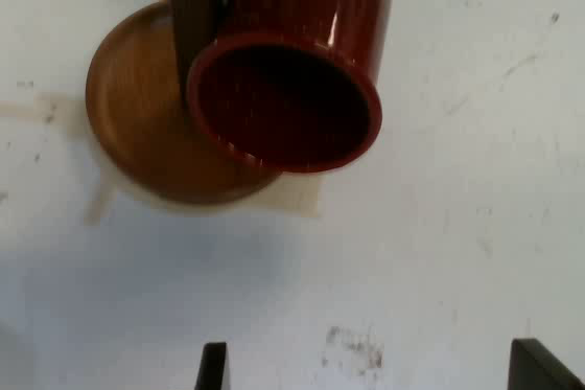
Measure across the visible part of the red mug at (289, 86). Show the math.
True size ≈ 9.8 cm
Endpoints: (182, 86), (375, 86)
Size in the image = 375 - 182 = 193 px
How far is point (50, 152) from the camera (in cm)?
40.5
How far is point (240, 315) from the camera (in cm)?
36.7
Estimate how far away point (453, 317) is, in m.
0.369
